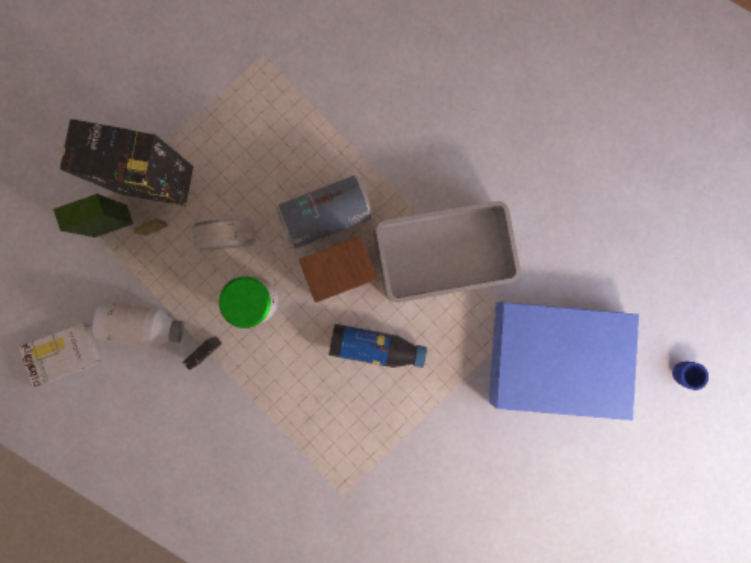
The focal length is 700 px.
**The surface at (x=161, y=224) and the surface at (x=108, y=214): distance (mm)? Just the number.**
90

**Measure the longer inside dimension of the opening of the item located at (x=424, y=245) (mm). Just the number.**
171

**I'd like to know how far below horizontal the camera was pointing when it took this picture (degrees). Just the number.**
87

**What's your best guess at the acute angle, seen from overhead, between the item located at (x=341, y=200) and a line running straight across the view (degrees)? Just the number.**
22

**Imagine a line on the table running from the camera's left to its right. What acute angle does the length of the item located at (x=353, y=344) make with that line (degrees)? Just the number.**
11

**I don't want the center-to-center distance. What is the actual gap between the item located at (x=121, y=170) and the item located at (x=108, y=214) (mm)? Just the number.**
13

